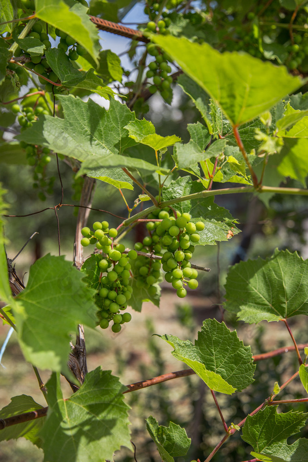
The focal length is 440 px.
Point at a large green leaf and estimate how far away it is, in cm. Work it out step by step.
Position in the image: (231, 77)
Edges: (151, 37), (280, 99)
Span in the image = √((280 - 151)² + (99 - 37)²) = 143 px
True span ≈ 11.0 cm
Distance = focal length × true span / span in the image = 440 × 11.0 / 143 = 33.8 cm
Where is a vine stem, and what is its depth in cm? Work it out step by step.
Position in the image: (244, 155)
Edges: (233, 125), (256, 186)
Span in the image = √((256 - 233)² + (186 - 125)²) = 65 px
True span ≈ 5.7 cm
Distance = focal length × true span / span in the image = 440 × 5.7 / 65 = 38.6 cm
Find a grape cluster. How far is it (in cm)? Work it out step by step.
Position in the image: (113, 275)
Edges: (103, 221), (119, 330)
Span in the image = √((119 - 103)² + (330 - 221)²) = 110 px
True span ≈ 11.7 cm
Distance = focal length × true span / span in the image = 440 × 11.7 / 110 = 46.8 cm
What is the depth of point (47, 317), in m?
0.36
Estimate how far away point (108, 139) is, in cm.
45.9
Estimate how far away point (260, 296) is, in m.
0.59
